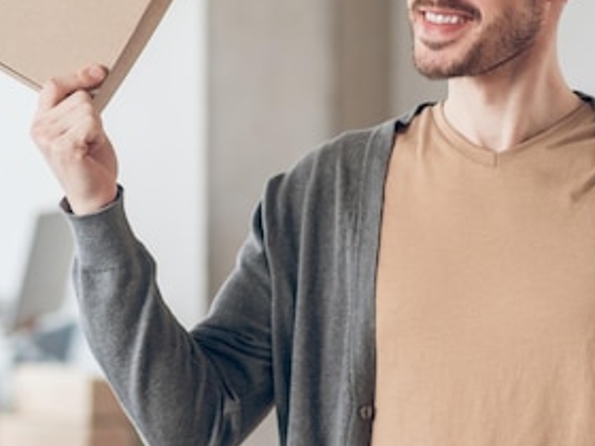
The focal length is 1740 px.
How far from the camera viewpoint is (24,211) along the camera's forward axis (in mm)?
4488

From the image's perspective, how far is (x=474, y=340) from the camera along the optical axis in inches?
63.9

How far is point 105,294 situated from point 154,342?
0.21 ft

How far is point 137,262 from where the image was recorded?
161cm

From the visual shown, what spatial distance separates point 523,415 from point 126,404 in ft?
1.23

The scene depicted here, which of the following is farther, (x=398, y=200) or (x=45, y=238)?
(x=45, y=238)

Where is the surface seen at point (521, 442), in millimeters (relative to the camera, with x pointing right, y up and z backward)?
(207, -204, -1611)

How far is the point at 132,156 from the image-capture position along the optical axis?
4.34 meters

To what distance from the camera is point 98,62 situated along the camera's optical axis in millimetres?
1603

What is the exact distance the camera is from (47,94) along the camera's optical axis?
62.2 inches

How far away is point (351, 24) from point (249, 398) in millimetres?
2238

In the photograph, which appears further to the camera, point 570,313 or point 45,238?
point 45,238

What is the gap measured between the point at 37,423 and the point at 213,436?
241 cm

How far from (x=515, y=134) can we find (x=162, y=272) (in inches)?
105

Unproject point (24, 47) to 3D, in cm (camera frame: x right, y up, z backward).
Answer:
(-25, 16, -161)

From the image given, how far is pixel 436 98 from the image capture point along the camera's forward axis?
384cm

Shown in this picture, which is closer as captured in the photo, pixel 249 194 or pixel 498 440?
pixel 498 440

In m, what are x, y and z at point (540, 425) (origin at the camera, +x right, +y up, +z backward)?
(0.23, -0.19, -1.61)

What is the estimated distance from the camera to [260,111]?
3899 mm

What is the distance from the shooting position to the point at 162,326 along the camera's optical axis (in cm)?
161

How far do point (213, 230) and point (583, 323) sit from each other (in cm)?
245
